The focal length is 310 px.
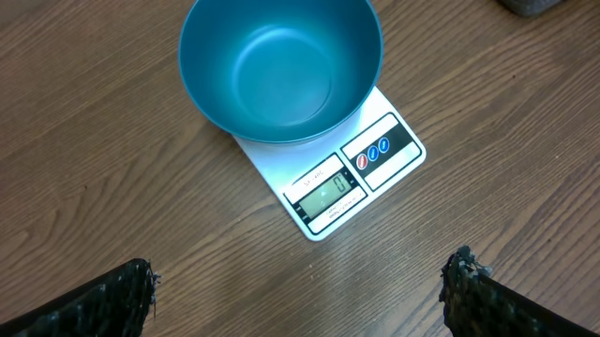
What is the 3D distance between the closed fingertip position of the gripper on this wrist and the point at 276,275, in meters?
0.227

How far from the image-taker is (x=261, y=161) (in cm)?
31.0

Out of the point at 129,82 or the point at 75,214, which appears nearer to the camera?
the point at 75,214

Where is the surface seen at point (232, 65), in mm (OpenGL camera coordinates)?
(-70, 105, -307)

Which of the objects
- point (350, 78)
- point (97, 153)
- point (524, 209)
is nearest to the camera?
point (350, 78)

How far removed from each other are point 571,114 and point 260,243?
368 millimetres

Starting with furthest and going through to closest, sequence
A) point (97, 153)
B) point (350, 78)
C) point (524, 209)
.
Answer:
point (97, 153), point (524, 209), point (350, 78)

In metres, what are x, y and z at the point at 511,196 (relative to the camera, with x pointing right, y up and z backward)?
(0.221, -0.028, -0.317)

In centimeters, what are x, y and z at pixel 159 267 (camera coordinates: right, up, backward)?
(-14.6, -10.2, -31.3)

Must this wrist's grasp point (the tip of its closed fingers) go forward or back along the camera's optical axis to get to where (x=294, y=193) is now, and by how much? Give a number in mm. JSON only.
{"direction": "forward", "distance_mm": 209}

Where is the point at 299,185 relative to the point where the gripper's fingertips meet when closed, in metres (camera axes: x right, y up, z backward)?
(-0.001, 0.017, -0.210)

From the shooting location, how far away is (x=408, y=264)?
0.307 meters

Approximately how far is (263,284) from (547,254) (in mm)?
289

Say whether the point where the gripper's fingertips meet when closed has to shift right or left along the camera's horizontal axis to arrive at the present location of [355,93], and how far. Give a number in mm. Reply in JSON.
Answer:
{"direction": "right", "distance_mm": 50}

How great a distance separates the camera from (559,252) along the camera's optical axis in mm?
305

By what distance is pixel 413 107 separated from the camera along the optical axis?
340mm

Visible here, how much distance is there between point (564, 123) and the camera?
0.331 m

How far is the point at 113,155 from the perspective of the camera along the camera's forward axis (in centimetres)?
34.0

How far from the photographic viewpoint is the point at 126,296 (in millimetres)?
82

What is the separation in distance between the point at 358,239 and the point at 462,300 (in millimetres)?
230

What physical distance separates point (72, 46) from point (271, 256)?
35.4 centimetres

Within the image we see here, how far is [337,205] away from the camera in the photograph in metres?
0.304

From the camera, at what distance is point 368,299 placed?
30.2cm

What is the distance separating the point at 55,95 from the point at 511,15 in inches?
21.73

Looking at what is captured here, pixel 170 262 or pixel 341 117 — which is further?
pixel 170 262

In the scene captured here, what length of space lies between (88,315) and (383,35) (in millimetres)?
379

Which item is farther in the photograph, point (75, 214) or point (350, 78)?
point (75, 214)
